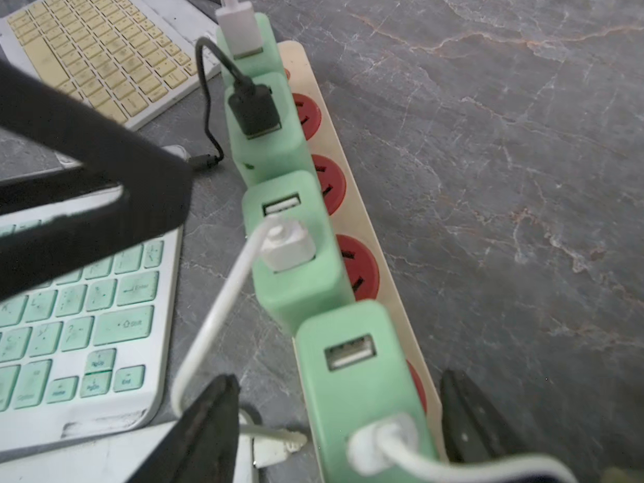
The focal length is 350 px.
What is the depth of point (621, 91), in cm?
21.0
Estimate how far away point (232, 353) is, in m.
0.165
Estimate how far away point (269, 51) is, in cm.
15.0
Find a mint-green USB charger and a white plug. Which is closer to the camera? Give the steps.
Mint-green USB charger: pixel (358, 393), depth ≈ 8.0 cm
White plug: pixel (236, 17), depth ≈ 14.2 cm
Compare the depths: 8.0 < 14.2
Closer: mint-green USB charger
